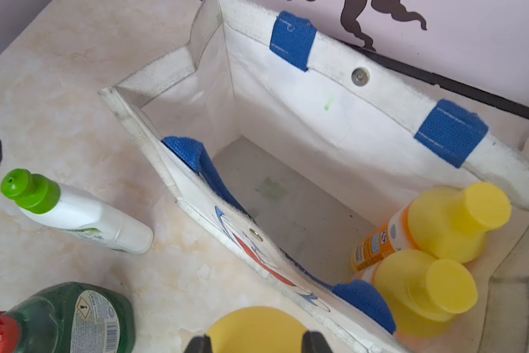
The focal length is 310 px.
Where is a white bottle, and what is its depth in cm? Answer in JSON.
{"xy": [58, 204], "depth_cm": 28.3}
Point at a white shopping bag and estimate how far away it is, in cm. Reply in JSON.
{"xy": [261, 81], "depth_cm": 33.3}
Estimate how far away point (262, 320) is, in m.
0.117
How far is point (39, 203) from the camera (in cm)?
26.7
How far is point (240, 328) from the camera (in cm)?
11.2
